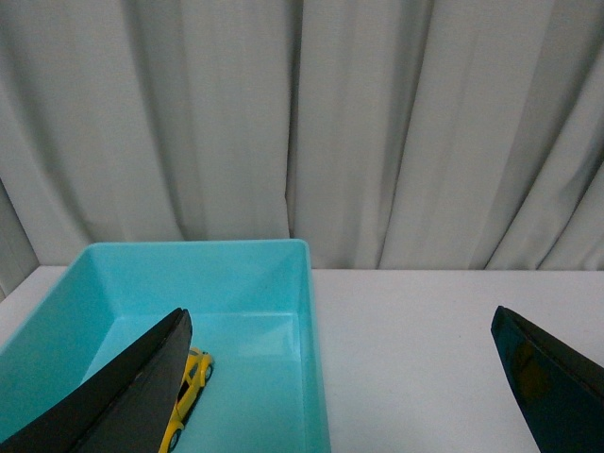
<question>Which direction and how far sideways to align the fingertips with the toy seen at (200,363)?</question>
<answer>In the left-right direction, the toy seen at (200,363) is displaced from the claw by 0.106 meters to the left.</answer>
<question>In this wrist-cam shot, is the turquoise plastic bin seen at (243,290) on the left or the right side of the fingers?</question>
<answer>Aligning the TCP with the turquoise plastic bin requires a shift to the left.</answer>
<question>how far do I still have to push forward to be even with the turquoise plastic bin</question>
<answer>Depth-wise, along the approach, the turquoise plastic bin lies in front of the fingers by 0.267 meters.</answer>
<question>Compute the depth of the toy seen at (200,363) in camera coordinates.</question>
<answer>From the viewpoint of this photo, the toy seen at (200,363) is 0.361 meters away.</answer>
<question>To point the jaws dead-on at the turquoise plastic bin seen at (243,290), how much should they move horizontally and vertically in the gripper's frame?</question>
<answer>The alignment correction needed for the turquoise plastic bin seen at (243,290) in the gripper's frame is 0.075 meters to the left and 0.207 meters down.</answer>
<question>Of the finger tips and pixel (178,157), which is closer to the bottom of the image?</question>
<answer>The finger tips are nearer the bottom of the image than pixel (178,157).</answer>
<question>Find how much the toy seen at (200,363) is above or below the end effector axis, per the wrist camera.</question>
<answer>Measured in the wrist cam image, the toy seen at (200,363)'s vertical distance from the end effector's aim line is 0.221 meters down.</answer>
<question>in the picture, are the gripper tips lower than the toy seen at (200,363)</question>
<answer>No.</answer>
